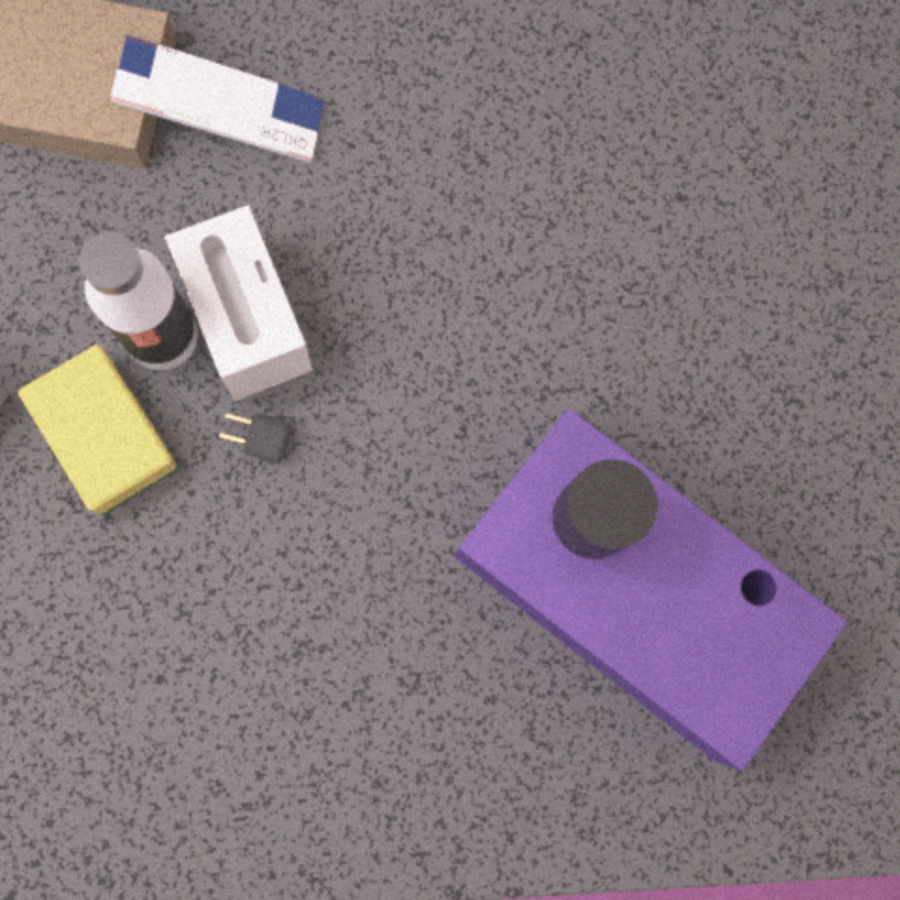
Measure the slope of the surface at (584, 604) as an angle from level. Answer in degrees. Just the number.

0

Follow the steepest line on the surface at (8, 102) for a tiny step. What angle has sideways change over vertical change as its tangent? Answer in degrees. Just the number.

90

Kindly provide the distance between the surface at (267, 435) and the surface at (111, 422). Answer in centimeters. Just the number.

9.2

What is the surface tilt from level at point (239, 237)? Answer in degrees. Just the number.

0

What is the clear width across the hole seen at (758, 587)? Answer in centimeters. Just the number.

2.1

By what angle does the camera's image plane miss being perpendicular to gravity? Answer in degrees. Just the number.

10

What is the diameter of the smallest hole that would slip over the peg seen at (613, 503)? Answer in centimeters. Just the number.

4.8

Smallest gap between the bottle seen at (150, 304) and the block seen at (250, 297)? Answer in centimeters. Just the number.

0.5

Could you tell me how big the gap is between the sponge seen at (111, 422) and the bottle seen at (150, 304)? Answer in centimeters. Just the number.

1.1

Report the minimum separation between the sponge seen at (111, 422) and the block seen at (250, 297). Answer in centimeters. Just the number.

5.1

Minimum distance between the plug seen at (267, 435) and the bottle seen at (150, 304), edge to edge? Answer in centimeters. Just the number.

4.6

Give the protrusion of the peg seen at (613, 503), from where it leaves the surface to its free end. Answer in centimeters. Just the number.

6.4

